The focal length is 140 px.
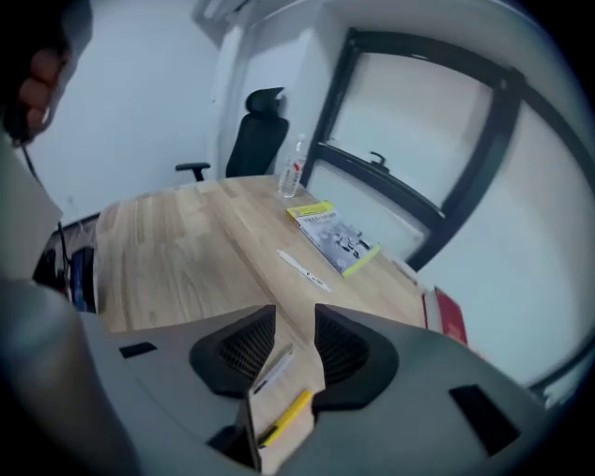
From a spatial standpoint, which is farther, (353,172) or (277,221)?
(353,172)

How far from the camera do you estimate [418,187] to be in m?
0.585

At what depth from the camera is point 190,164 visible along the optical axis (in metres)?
0.764

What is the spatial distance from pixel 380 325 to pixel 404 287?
1.338ft

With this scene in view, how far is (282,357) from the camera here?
172 millimetres

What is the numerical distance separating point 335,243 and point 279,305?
22.6 centimetres

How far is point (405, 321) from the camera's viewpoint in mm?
269

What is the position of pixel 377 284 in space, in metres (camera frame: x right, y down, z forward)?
(0.212, 0.123, 0.337)

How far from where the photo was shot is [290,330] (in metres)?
0.205

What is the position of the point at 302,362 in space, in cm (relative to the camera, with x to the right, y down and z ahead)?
(0.8, 18.8, 17.3)

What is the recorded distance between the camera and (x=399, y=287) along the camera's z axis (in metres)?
0.348

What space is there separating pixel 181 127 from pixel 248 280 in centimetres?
132.6

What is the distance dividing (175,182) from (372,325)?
156.2cm

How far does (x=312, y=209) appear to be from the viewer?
0.480 metres

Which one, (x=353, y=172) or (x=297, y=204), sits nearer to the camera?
(x=297, y=204)

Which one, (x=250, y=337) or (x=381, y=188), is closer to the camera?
(x=250, y=337)

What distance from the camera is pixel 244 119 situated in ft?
2.509
